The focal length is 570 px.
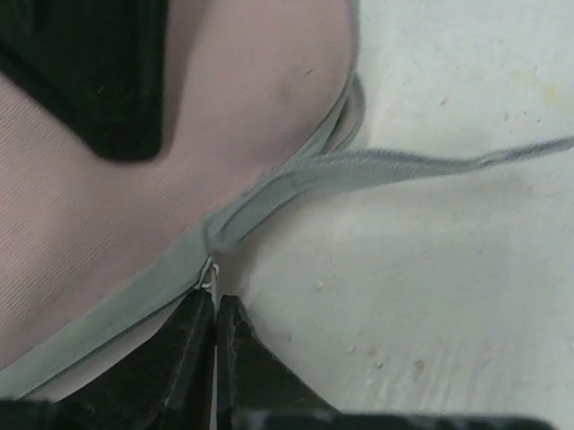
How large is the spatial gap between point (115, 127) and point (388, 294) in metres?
0.091

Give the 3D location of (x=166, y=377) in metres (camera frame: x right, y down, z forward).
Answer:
(-0.019, 0.025, 0.086)

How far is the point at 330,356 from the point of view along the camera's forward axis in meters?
0.157

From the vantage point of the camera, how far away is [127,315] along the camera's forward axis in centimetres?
13.8

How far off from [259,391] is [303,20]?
0.083m

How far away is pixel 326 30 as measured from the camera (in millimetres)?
129

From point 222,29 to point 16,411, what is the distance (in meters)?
0.104

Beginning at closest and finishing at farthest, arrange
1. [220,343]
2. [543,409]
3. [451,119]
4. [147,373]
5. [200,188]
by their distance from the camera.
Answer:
[147,373], [220,343], [200,188], [543,409], [451,119]

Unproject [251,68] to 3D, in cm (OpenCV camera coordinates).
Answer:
(-0.8, -3.1, 12.3)

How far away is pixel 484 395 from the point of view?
155 mm

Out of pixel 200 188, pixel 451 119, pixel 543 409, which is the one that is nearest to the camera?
pixel 200 188

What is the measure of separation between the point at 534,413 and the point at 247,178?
9.9 centimetres

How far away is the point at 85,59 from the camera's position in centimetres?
9.8

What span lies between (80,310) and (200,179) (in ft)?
0.132

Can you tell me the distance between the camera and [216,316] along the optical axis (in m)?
0.132

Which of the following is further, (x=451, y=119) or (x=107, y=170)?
(x=451, y=119)

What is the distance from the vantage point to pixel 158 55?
106mm

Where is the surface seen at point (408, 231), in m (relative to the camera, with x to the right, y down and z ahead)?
(0.035, 0.005, 0.167)

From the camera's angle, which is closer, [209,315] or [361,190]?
[209,315]

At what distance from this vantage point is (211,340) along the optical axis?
12.2 cm

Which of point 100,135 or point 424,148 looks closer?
point 100,135

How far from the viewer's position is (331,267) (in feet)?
0.539
